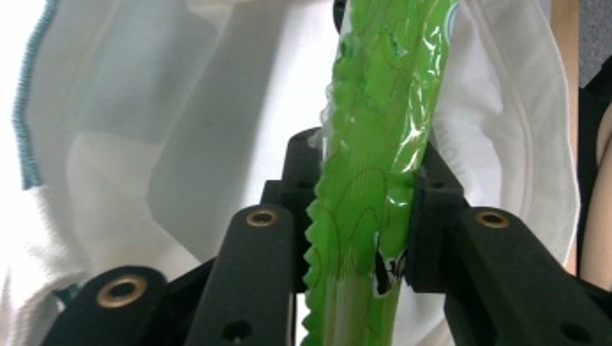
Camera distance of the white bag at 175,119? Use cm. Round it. 21
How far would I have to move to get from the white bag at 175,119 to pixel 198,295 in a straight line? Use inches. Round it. 6
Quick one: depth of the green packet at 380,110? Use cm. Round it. 8
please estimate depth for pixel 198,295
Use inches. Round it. 3
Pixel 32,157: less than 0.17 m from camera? yes
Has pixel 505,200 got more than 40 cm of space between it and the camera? no
